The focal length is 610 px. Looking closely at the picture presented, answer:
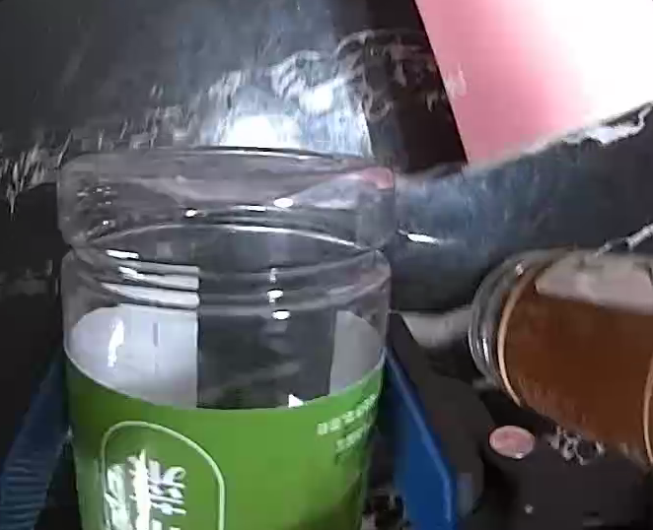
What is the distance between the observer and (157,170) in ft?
0.270

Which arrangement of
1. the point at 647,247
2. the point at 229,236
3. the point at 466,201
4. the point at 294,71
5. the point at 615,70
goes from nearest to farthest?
1. the point at 229,236
2. the point at 615,70
3. the point at 294,71
4. the point at 466,201
5. the point at 647,247

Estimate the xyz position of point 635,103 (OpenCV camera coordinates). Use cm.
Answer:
(8.5, -3.9, 14.5)

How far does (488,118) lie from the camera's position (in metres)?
0.171

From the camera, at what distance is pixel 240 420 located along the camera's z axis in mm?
84

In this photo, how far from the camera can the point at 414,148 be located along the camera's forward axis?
22.0 cm

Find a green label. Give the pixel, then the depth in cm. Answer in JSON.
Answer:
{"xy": [222, 464], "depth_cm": 8.6}

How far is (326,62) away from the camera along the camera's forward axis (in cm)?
20.8

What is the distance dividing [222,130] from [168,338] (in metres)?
0.132

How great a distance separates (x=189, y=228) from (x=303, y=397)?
0.098 feet

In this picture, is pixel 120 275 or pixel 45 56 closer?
pixel 120 275

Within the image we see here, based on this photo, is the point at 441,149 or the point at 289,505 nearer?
the point at 289,505

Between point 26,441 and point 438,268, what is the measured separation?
0.171 m

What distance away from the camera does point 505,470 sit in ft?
0.269

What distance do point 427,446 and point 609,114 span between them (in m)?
0.105

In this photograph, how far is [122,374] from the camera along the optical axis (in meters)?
0.084

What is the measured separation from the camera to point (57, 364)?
0.096 metres

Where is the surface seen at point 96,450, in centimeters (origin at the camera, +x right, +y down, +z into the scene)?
(-3.6, 3.1, 9.0)
